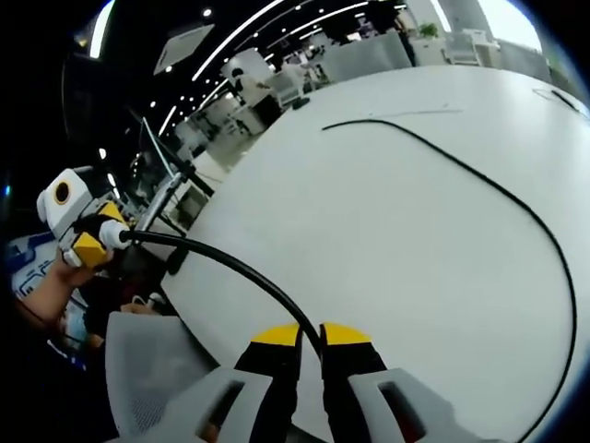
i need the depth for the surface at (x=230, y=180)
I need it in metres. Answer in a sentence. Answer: It's roughly 0.618m from the lens.
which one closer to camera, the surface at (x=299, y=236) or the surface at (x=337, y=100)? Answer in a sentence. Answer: The surface at (x=299, y=236) is in front.
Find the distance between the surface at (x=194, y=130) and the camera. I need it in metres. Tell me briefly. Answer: 4.688m, roughly.
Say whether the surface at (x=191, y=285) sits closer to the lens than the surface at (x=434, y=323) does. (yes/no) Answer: No.
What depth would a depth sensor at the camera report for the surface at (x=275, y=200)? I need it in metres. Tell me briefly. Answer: Looks like 0.387m.
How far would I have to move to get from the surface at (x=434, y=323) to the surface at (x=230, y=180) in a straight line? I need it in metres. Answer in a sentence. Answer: It's about 0.659m.
